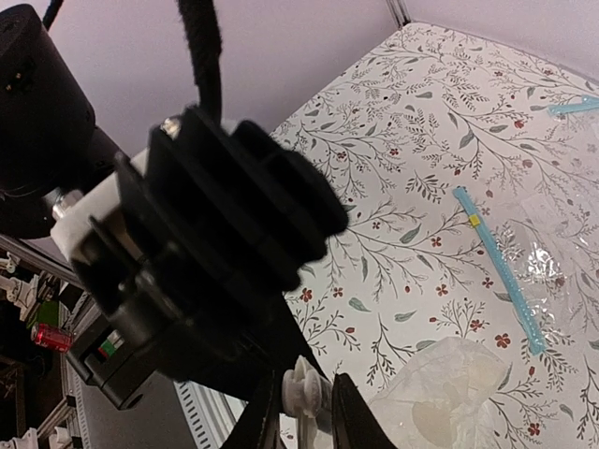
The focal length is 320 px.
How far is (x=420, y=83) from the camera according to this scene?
514mm

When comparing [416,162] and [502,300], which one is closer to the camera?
[502,300]

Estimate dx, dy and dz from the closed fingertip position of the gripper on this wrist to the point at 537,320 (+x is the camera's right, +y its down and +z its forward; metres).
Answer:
(0.250, 0.051, 0.171)

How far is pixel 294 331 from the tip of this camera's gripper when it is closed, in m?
0.022

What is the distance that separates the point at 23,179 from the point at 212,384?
102 millimetres

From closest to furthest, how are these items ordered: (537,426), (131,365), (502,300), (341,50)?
(131,365), (537,426), (502,300), (341,50)

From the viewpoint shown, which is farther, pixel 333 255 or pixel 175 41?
pixel 175 41

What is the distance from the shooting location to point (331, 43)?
646 mm

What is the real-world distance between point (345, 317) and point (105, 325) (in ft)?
1.076

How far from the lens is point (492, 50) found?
0.467 meters

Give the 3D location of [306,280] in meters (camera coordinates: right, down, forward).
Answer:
(0.008, 0.079, 0.436)

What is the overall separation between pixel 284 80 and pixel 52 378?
10.648 feet

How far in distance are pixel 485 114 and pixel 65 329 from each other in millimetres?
1121

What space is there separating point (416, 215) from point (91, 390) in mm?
760

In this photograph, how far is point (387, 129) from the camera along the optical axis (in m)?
0.500

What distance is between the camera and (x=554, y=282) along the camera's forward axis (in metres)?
0.271

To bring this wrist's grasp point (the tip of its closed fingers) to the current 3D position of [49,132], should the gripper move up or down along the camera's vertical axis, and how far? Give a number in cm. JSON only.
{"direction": "up", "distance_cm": 8.5}

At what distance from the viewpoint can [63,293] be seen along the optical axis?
0.778m

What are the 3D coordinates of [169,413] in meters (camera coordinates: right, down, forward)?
(-0.215, 0.313, 0.429)

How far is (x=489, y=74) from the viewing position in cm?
44.7

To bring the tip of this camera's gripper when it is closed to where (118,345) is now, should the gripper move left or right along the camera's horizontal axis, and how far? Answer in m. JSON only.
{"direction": "left", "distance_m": 0.060}

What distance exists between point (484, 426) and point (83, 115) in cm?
39.5

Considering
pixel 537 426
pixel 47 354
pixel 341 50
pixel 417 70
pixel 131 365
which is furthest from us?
pixel 47 354

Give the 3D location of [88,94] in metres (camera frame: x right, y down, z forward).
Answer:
(-0.390, -0.237, 0.464)

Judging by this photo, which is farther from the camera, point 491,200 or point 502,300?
point 491,200

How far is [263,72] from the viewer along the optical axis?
617 millimetres

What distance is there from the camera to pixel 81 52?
0.416 meters
